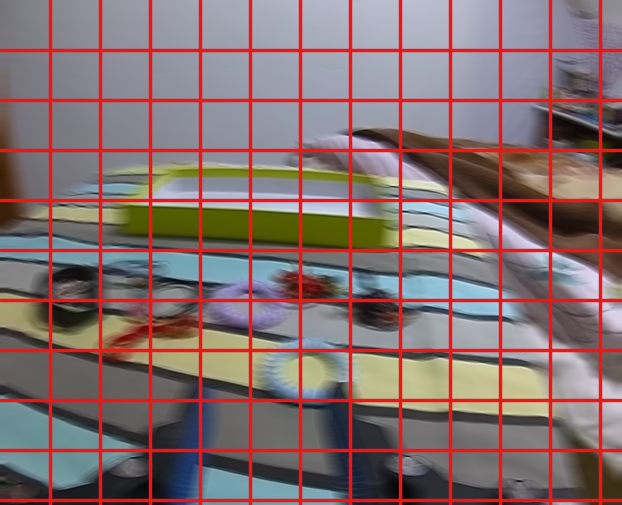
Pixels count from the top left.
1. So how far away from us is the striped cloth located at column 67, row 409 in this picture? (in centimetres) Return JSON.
{"estimate_cm": 17}
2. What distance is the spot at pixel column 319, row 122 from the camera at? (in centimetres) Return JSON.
{"estimate_cm": 157}
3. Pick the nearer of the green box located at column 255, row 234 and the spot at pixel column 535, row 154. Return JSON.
{"estimate": "green box located at column 255, row 234"}
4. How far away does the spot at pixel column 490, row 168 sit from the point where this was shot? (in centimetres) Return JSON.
{"estimate_cm": 74}
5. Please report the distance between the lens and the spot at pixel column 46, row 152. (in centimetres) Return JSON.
{"estimate_cm": 118}
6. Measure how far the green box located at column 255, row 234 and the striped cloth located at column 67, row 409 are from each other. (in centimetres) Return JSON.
{"estimate_cm": 24}
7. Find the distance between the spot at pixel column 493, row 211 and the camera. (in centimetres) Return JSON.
{"estimate_cm": 66}
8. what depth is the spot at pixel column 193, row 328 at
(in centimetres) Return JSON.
{"estimate_cm": 24}
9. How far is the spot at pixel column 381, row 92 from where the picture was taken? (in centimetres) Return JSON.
{"estimate_cm": 161}
